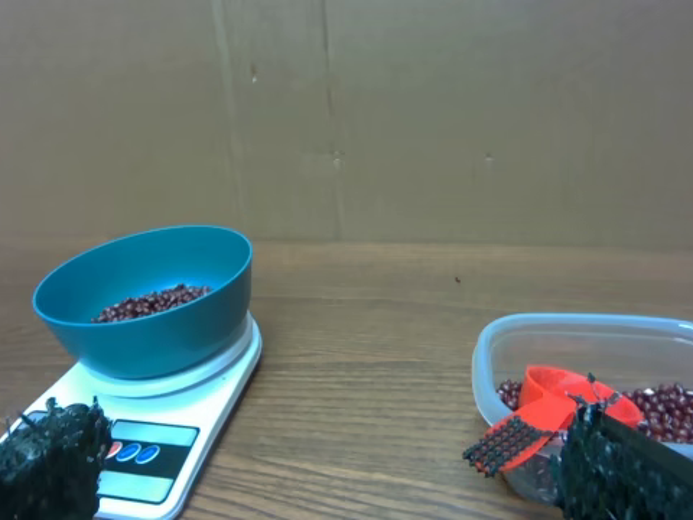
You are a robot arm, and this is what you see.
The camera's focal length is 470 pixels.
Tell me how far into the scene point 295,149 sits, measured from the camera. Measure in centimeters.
62.2
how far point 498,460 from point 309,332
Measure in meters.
0.279
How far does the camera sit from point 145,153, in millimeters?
674
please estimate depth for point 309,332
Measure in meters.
0.459
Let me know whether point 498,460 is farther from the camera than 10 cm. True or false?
true
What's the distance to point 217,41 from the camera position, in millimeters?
585
